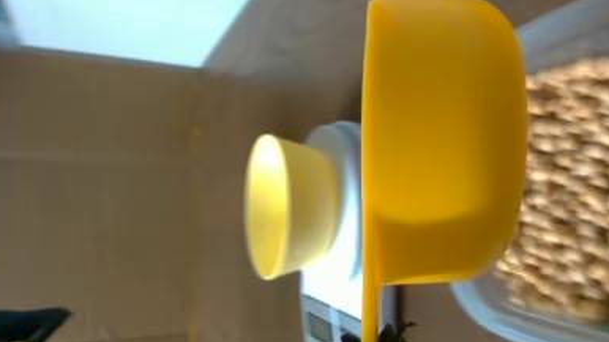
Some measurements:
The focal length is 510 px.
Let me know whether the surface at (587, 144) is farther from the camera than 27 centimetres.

No

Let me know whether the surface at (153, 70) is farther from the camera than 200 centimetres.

No

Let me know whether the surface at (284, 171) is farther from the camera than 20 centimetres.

Yes

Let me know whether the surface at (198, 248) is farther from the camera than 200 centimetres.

No

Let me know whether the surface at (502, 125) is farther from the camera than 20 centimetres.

No

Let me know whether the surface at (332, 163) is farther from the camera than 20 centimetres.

Yes

